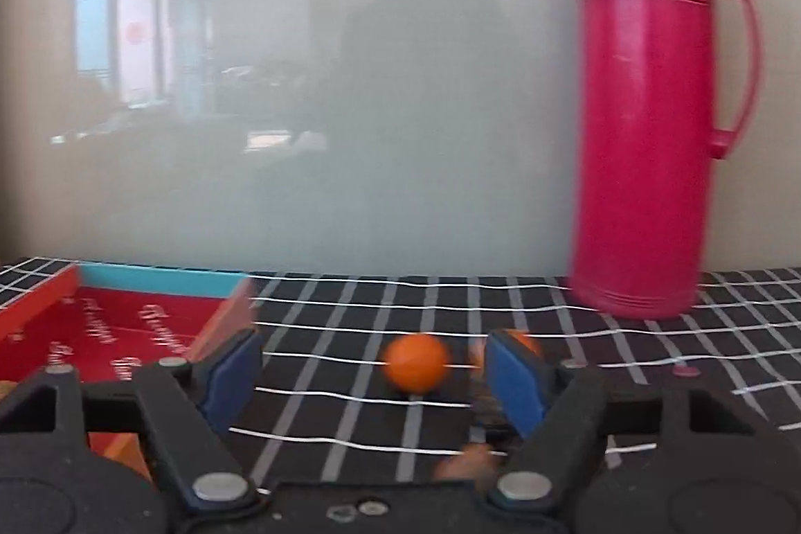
Q1. A robot computes the horizontal offset from the orange fruit at (415,360) to the tall pink jug in image pixels, with x increasing rightward. Is that offset positive or negative?
A1. positive

Q2. Which way would you flick the tall pink jug, right or left from the camera's view, to shrink its gap to the orange fruit at (415,360)?
A2. left

Q3. After turning the picture upside down, would the orange fruit at (415,360) end up nearer the bottom edge than the tall pink jug?
A3. no

